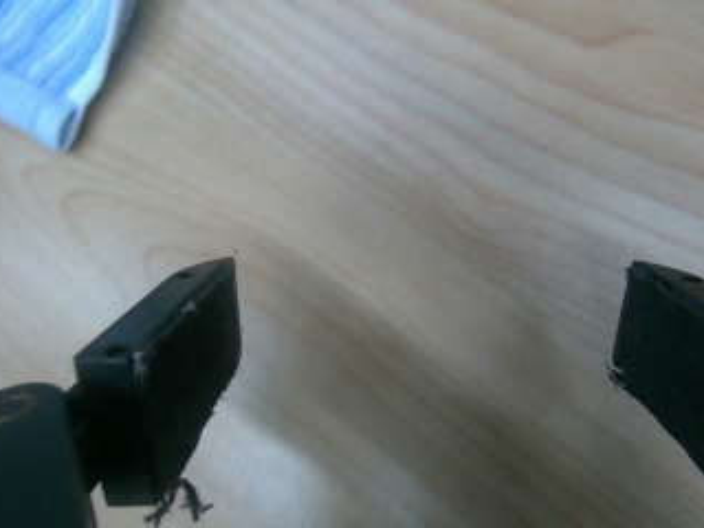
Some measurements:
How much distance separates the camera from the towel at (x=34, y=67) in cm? 14.5 cm from the camera.
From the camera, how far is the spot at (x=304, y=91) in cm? It's roughly 13.6 cm from the lens.
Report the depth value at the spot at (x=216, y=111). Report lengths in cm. Estimated at 13.7 cm.
